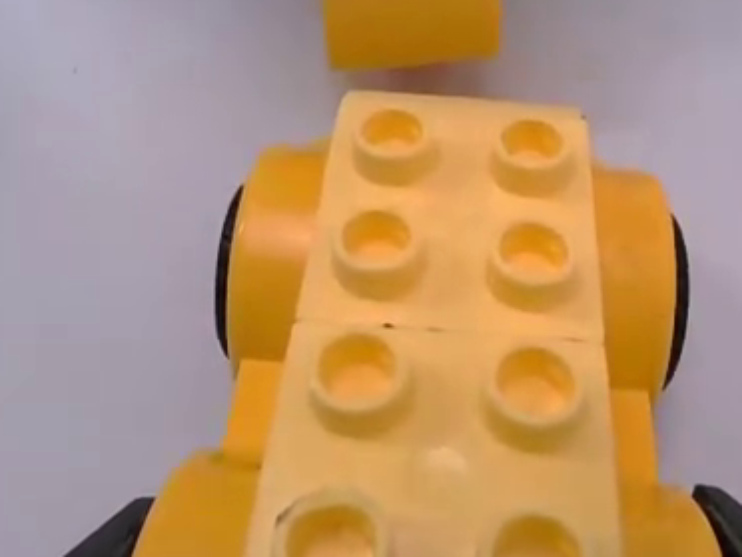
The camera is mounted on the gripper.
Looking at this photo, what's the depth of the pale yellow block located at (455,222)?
Approximately 9 centimeters.

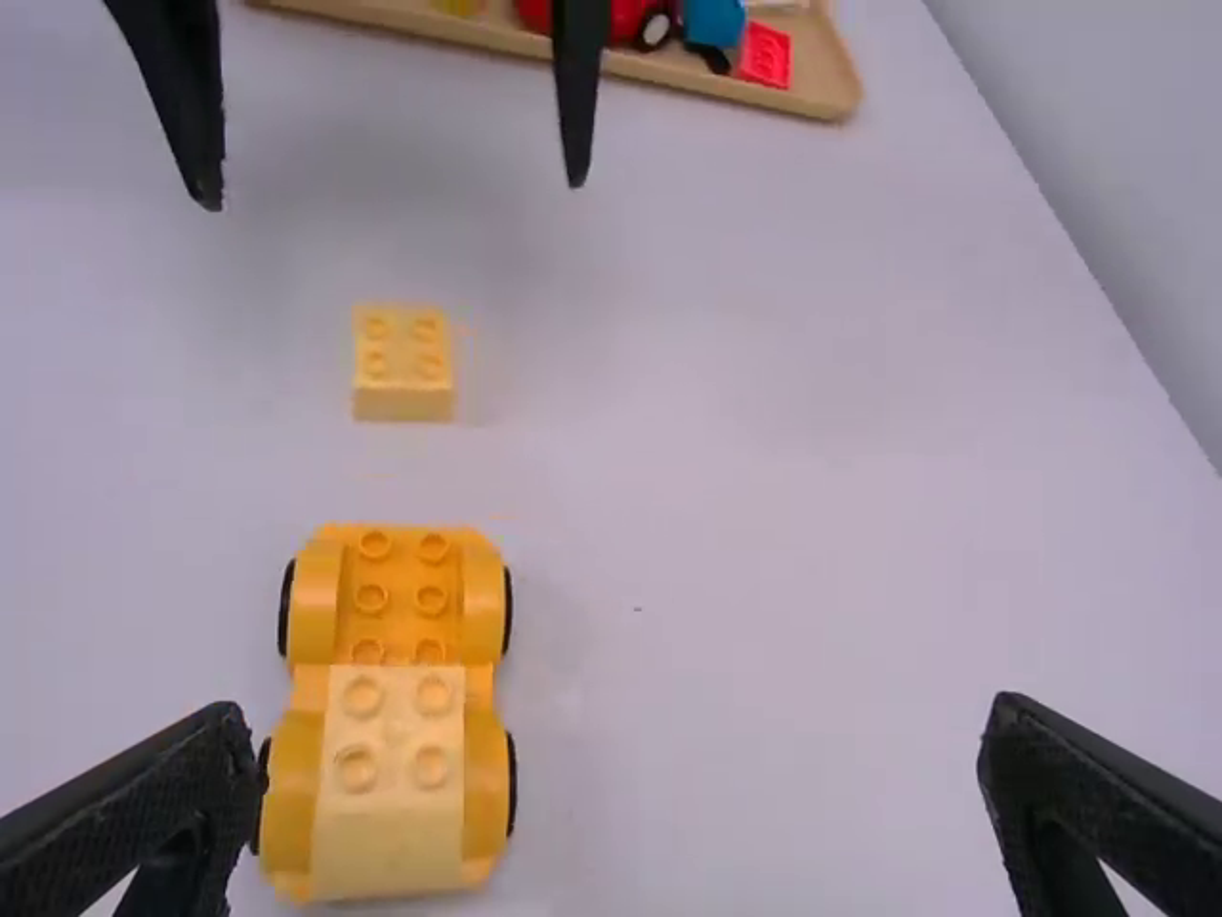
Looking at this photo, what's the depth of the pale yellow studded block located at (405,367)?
Approximately 25 centimeters.

